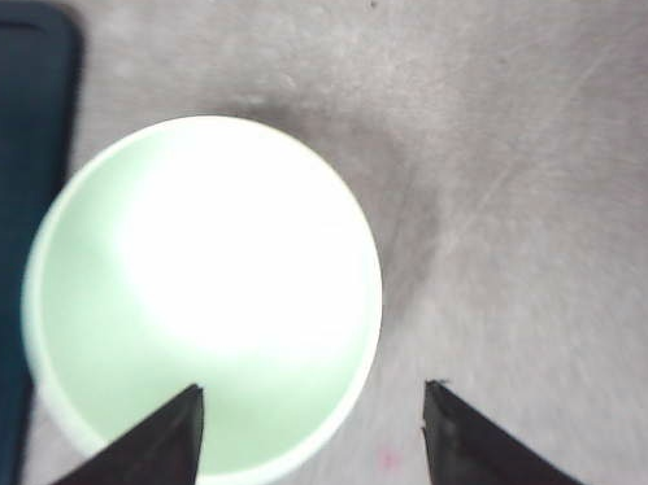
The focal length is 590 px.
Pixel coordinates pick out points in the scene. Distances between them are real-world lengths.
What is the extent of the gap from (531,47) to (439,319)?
0.416ft

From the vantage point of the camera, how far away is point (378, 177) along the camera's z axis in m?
0.27

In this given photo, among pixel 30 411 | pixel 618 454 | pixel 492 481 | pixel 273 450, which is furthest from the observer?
pixel 30 411

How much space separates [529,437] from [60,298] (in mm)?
203

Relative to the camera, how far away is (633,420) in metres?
0.24

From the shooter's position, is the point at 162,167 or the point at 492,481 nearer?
the point at 492,481

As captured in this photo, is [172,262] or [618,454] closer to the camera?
[618,454]

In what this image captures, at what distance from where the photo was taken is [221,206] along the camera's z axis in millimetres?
275

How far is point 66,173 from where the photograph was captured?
0.939 ft

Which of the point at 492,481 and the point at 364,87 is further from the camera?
the point at 364,87

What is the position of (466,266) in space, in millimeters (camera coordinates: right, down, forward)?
(63, 11, 259)

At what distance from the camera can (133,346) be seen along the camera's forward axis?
26.4 centimetres

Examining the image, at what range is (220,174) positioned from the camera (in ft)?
0.85

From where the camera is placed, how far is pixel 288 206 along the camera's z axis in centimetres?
26.1

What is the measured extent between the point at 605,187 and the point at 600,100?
38mm

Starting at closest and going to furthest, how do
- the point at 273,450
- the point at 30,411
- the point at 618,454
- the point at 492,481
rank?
the point at 492,481 < the point at 273,450 < the point at 618,454 < the point at 30,411

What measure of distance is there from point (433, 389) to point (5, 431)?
0.765 feet

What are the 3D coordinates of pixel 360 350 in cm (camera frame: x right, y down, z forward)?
(1.3, 3.9, 21.1)

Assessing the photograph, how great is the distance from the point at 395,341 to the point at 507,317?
49mm

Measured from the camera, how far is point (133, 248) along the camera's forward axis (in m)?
0.27

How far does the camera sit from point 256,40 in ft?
0.92

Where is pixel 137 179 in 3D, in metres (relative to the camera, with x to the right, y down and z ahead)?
(-0.078, -0.026, 0.244)

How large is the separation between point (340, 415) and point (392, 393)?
0.06 m
